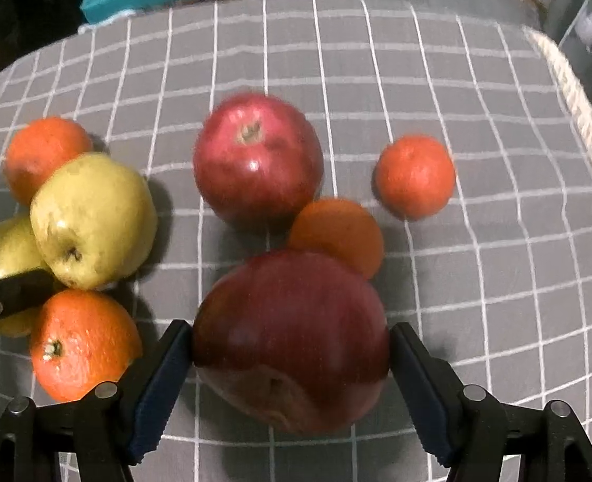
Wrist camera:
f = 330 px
dist the spot at pixel (266, 171) to the spot at pixel (307, 457) in millimetres?
Approximately 138 millimetres.

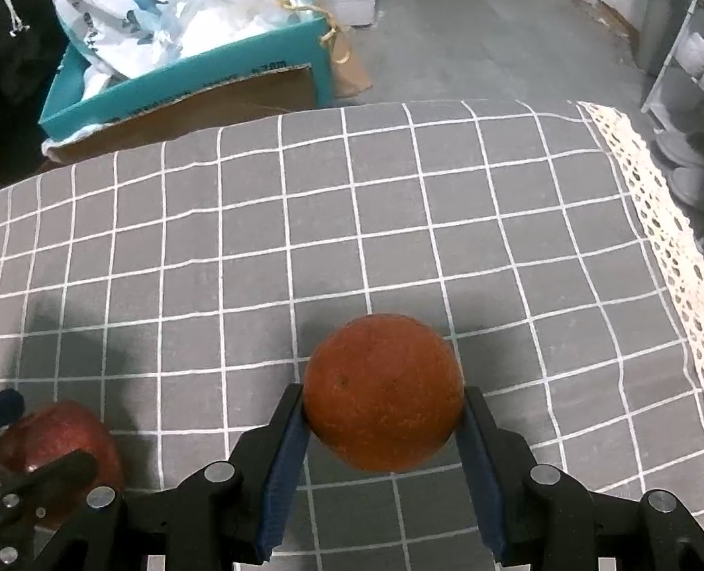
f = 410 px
dist the spot at pixel (67, 376) to the spot at pixel (183, 390) in millimetres?
Approximately 88 millimetres.

